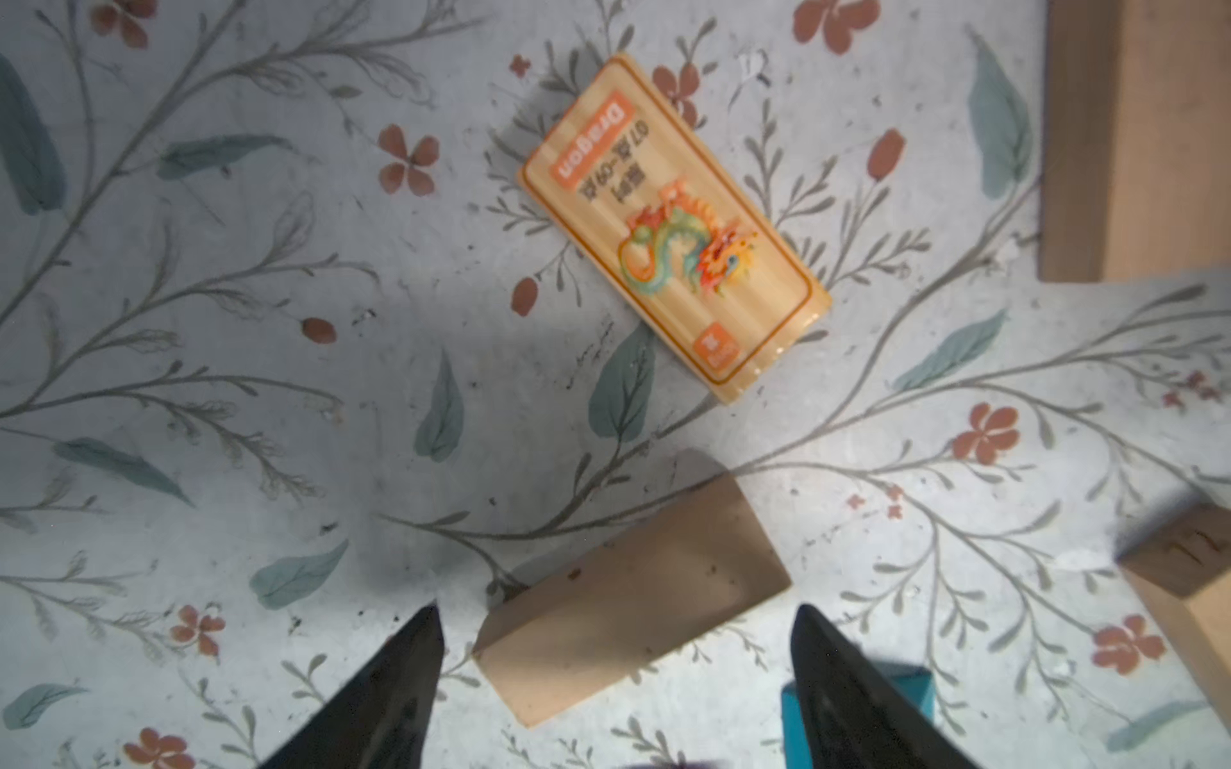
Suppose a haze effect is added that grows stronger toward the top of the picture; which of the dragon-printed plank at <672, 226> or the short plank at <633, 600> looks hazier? the dragon-printed plank
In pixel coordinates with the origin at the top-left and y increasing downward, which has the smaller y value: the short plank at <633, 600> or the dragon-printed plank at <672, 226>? the dragon-printed plank
